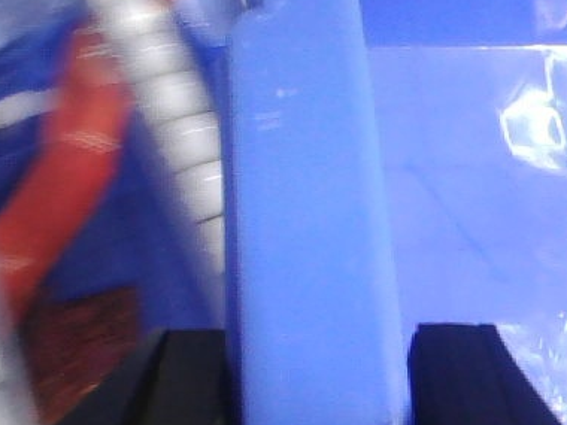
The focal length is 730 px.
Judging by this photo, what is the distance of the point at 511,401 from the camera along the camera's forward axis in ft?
0.292

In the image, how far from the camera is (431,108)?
315 mm

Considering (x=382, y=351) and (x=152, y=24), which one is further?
(x=152, y=24)

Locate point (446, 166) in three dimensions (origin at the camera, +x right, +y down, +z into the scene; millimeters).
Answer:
(68, -19, 306)

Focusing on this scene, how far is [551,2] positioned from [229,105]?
0.762 ft

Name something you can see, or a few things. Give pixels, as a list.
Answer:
- packet [73,176]

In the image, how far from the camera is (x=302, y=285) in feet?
0.319

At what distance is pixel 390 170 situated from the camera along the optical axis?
29.4 centimetres

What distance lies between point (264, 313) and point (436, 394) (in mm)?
23

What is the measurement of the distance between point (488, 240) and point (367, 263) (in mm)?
206

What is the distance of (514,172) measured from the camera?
305mm

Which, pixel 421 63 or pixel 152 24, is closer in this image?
pixel 421 63

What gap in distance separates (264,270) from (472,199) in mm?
217

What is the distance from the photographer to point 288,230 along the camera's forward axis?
0.101m

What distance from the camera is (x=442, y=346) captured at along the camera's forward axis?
0.100 m

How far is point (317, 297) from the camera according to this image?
0.096m

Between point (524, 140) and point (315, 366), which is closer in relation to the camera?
point (315, 366)

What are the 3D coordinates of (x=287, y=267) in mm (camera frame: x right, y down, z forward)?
(0, 7, 98)
